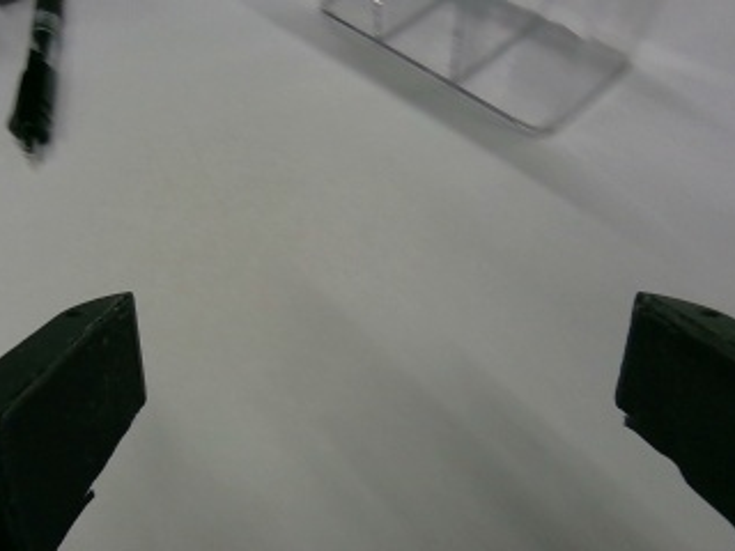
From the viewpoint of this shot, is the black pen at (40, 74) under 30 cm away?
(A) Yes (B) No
(A) Yes
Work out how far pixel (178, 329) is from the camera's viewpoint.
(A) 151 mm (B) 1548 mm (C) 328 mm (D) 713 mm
(A) 151 mm
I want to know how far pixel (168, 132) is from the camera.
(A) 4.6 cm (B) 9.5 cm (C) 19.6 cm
(C) 19.6 cm
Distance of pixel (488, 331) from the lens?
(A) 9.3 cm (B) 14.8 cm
(B) 14.8 cm
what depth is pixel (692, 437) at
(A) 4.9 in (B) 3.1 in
(B) 3.1 in
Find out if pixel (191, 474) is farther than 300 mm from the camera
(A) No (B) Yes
(A) No
